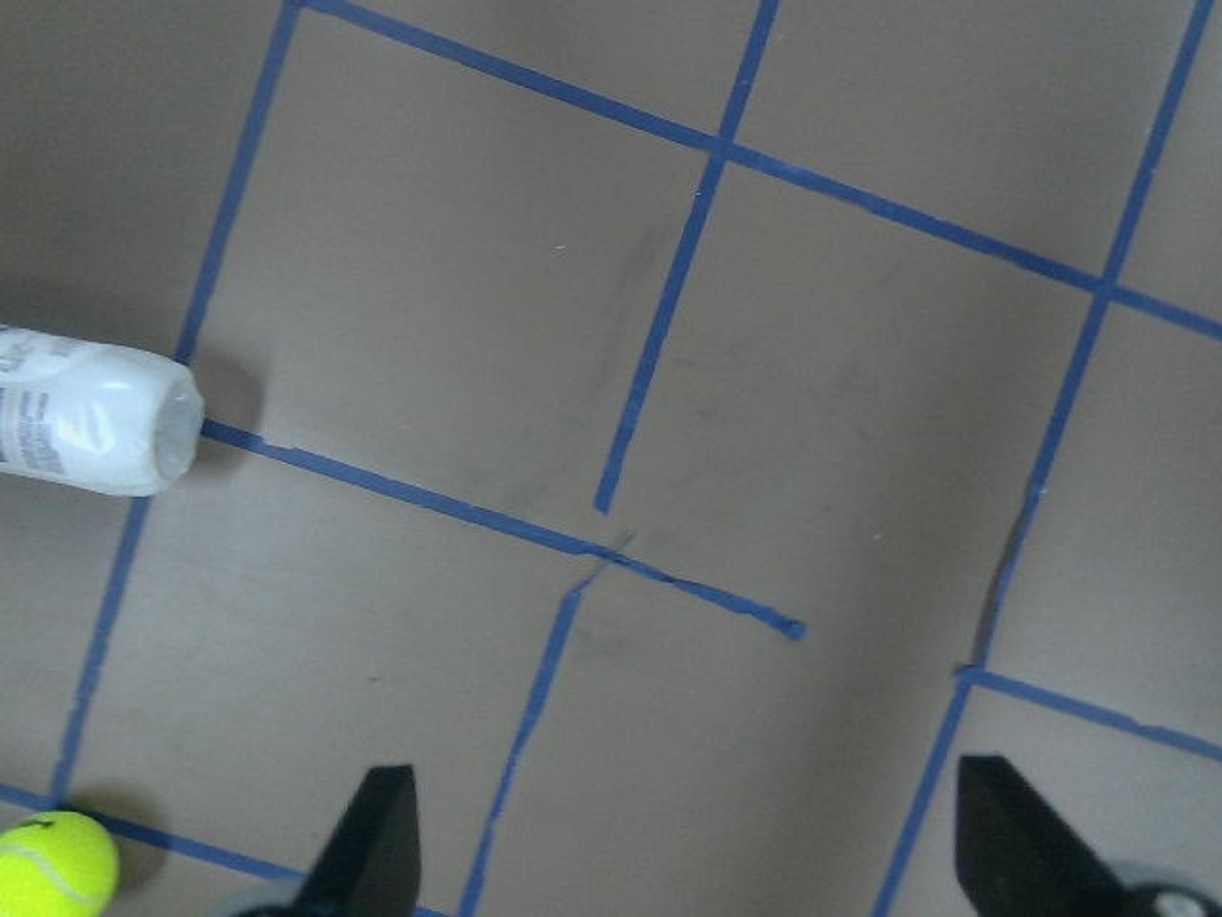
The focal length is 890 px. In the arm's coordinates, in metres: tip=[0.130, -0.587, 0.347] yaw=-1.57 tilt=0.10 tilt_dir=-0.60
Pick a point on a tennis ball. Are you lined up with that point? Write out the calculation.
Tennis ball: pixel (58, 858)
Spot straight below the gripper: (608, 550)
Error right in the image ≈ -0.292 m
Error up in the image ≈ -0.148 m
Image right, in the arm's axes = (cos(yaw), sin(yaw)) = (cos(-1.57), sin(-1.57)) = (0.001, -1.000)
Image up, in the arm's axes = (-sin(yaw), cos(yaw)) = (1.000, 0.001)
Move = error right * image right + error up * image up = -0.292 * (0.001, -1.000) + (-0.148) * (1.000, 0.001) = (-0.148, 0.292) m
Goal = tip + move = (0.130, -0.587) + (-0.148, 0.292) = (-0.018, -0.295) m
Length of the move = sqrt((-0.148)^2 + 0.292^2) = 0.327 m
Lined up (within 0.02 m)? 0.327 >= 0.02, so no
